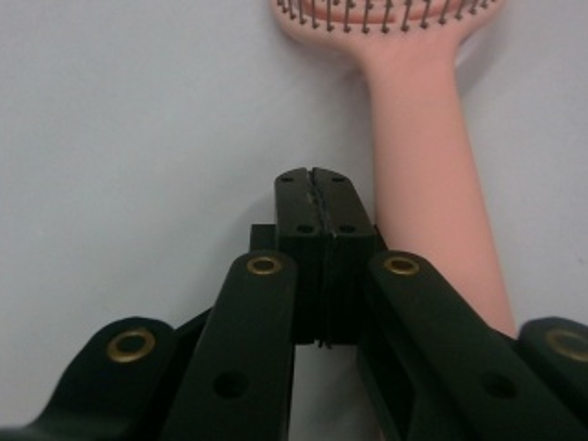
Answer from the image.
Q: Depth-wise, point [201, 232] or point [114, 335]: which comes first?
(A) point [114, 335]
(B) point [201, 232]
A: A
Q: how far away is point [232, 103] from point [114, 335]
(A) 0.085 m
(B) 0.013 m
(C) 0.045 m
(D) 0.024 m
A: A
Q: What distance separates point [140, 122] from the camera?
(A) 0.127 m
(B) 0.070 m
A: A
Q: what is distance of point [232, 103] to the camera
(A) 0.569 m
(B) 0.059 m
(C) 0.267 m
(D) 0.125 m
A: D
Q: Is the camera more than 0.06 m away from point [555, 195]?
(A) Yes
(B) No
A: A
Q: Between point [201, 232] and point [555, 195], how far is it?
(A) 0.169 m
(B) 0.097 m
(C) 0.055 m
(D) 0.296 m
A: B
